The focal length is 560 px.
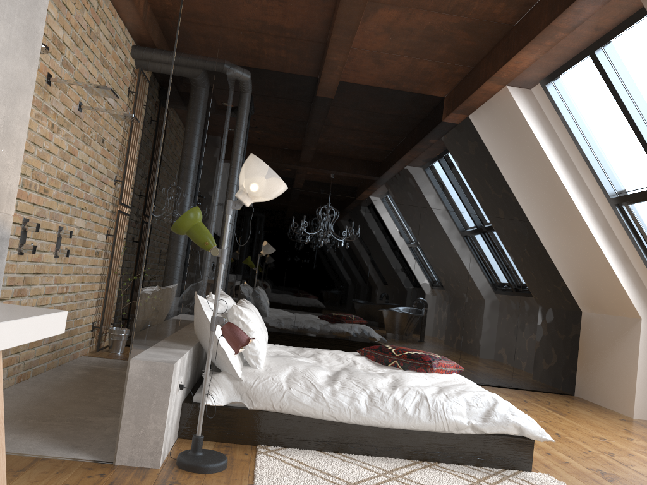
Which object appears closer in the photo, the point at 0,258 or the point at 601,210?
the point at 0,258

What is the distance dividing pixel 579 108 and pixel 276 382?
13.0ft

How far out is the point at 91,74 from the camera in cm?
461

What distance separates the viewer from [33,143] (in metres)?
3.72

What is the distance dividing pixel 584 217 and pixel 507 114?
133cm

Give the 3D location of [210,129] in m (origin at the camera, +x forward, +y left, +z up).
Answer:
(4.36, 0.88, 0.88)

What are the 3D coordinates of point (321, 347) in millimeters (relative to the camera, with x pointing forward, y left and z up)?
(6449, 18, -1211)

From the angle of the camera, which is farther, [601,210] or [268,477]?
[601,210]

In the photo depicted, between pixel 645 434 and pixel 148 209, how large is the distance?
5.42 metres

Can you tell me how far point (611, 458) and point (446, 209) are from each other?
341 centimetres

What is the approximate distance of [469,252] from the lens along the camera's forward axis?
21.9 feet

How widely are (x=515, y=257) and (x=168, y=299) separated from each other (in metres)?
4.62

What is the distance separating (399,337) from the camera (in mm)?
6539

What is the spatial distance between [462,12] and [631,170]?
210cm

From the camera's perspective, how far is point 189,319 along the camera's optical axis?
4587 mm

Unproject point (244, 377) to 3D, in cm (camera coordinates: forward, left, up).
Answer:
(325, 46, -79)

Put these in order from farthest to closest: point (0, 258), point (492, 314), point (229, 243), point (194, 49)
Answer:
point (492, 314)
point (229, 243)
point (194, 49)
point (0, 258)

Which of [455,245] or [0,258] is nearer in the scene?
[0,258]

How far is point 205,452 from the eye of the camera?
283 cm

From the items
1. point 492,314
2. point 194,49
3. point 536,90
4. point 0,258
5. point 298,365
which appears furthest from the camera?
point 492,314

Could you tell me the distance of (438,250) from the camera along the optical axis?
21.8 feet

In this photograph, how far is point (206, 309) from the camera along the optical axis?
326 centimetres

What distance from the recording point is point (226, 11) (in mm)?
4379
